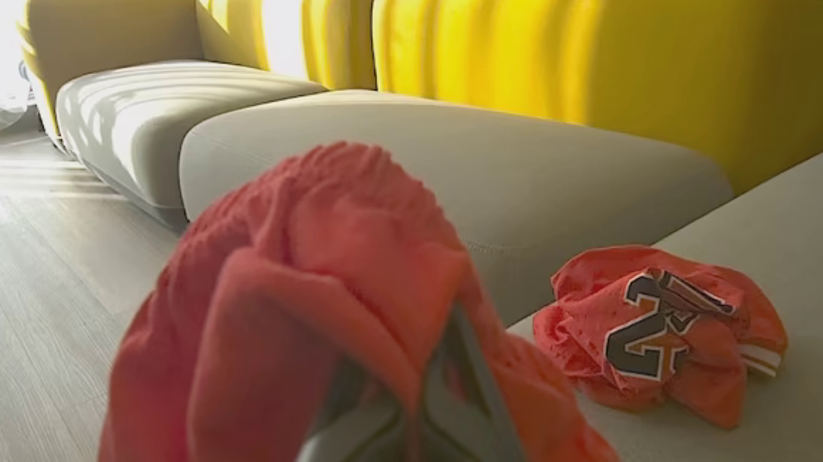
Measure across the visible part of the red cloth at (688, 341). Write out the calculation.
Real size ≈ 18.3 cm
Edge pixels: (551, 304), (778, 366)
Size in the image = √((778 − 551)² + (366 − 304)²) = 235 px
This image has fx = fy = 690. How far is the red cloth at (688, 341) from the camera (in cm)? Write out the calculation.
Distance = focal length × real size ÷ size in the image = 690 × 18.3 ÷ 235 = 53.7 cm
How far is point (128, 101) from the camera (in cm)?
205.6
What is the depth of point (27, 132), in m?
3.438
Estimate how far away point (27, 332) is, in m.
1.528
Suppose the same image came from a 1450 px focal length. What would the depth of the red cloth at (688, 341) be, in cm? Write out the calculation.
Distance = focal length × real size ÷ size in the image = 1450 × 18.3 ÷ 235 = 112.9 cm
